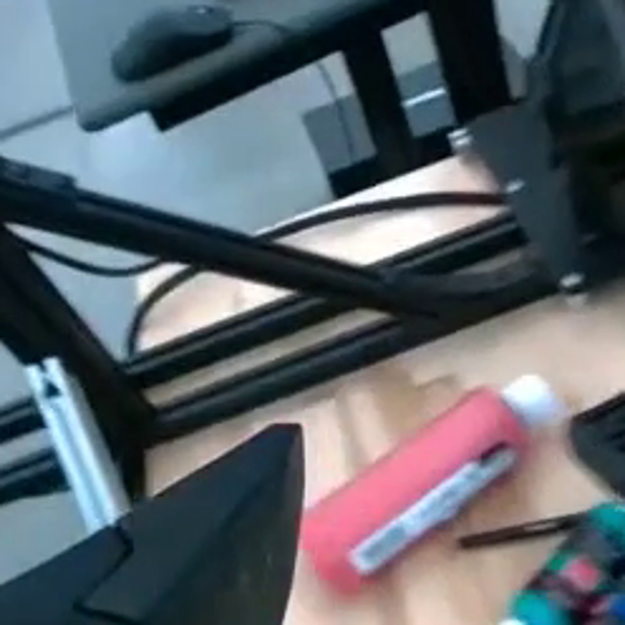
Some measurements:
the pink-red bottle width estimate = 4.8 centimetres.
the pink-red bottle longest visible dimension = 16.1 centimetres.
